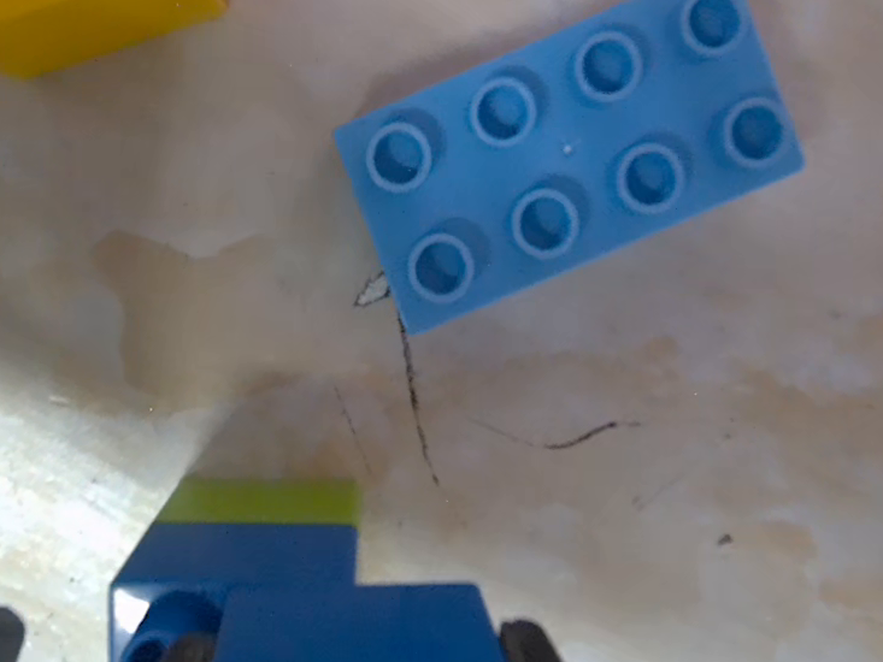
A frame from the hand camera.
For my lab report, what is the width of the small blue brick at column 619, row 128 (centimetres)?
Looks like 3.1 cm.
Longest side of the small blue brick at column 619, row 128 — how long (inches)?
Roughly 2.5 in at its longest.
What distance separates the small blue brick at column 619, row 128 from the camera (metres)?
0.121 m or so.
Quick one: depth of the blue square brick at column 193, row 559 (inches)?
Roughly 4.4 in.
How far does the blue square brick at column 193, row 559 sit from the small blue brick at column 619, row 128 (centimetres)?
They're about 8.4 cm apart.
